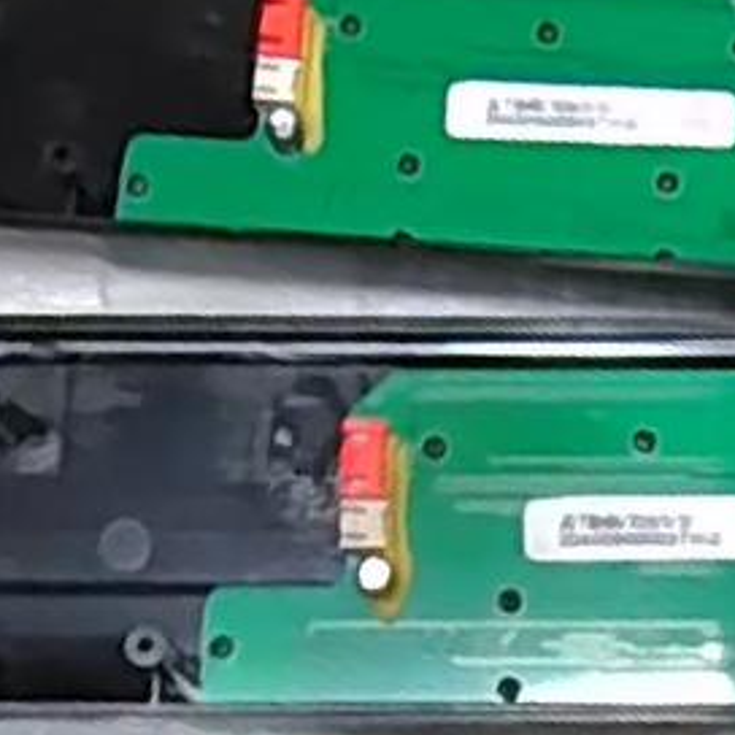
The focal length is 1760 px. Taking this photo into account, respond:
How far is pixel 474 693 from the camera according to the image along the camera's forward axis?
27.3cm

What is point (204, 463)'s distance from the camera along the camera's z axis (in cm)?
29.3

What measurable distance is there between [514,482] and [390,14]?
0.283 feet

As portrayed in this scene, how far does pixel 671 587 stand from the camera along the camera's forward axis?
0.896 feet

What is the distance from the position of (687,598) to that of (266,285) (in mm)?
91

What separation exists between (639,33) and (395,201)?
0.052m

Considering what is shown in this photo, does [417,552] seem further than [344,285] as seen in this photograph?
No

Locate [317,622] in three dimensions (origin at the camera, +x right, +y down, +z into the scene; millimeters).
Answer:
(-8, 40, 277)

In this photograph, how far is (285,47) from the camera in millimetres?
301

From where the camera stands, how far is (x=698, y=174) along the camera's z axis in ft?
0.969

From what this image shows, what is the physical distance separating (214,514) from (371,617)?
33mm

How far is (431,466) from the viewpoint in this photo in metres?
0.282

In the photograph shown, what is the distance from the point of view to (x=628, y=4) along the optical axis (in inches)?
12.06

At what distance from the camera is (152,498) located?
29.3 cm

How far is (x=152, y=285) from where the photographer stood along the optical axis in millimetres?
308

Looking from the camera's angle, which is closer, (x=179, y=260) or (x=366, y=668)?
(x=366, y=668)

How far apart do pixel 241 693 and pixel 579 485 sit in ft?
0.204

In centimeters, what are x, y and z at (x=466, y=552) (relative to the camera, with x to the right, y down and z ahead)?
(1.6, 2.9, 27.8)

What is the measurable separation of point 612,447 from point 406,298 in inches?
1.81

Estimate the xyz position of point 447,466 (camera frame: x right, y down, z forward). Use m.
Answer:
(0.013, 0.016, 0.282)
